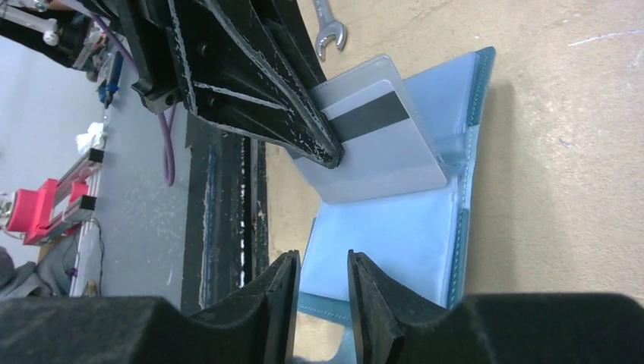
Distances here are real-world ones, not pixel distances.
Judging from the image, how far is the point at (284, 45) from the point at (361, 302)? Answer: ~11.4 cm
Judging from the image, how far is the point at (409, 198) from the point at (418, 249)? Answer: ~2.6 cm
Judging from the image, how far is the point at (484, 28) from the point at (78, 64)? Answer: ~192.1 cm
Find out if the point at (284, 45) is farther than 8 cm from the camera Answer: yes
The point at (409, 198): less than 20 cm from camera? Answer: yes
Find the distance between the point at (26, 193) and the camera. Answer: ~85.4 cm
